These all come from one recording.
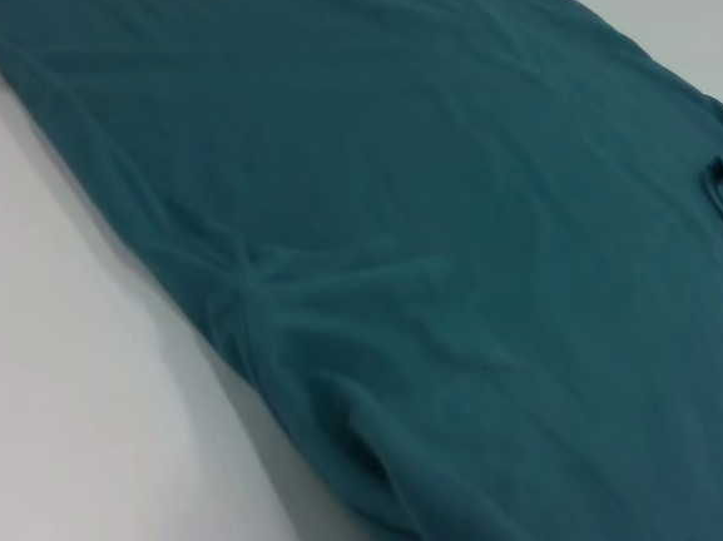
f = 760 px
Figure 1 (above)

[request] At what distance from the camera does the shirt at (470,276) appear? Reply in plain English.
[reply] Maybe 35.8 cm.
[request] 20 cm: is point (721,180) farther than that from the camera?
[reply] yes
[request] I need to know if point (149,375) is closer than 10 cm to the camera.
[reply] no
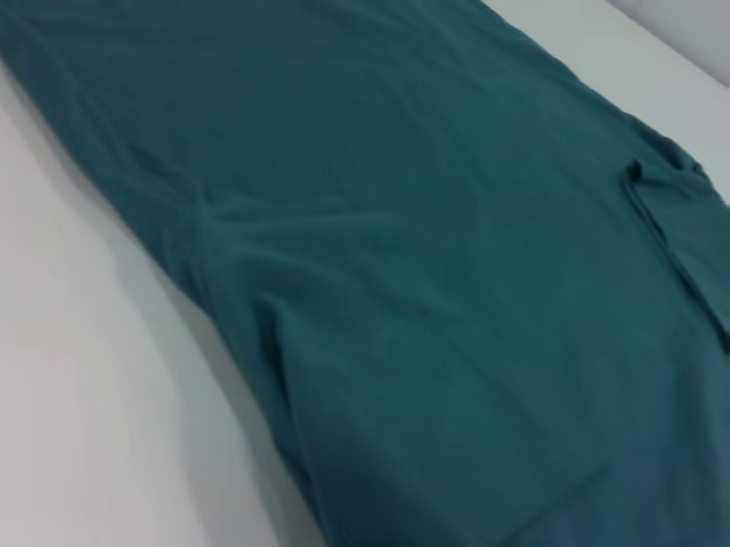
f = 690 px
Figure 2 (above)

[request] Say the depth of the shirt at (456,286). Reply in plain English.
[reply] It's about 33.8 cm away.
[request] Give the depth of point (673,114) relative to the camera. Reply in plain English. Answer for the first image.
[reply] That's 56.9 cm.
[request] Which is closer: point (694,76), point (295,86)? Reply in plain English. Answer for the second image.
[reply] Point (295,86) is closer.
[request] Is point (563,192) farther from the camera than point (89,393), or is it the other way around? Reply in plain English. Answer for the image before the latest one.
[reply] Point (563,192), by depth.
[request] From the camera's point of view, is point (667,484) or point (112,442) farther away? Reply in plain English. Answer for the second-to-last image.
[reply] That's point (667,484).
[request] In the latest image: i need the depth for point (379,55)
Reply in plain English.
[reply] Roughly 52.9 cm from the viewpoint.
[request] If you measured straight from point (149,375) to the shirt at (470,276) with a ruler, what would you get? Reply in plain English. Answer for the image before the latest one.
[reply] It comes to 15.7 cm.
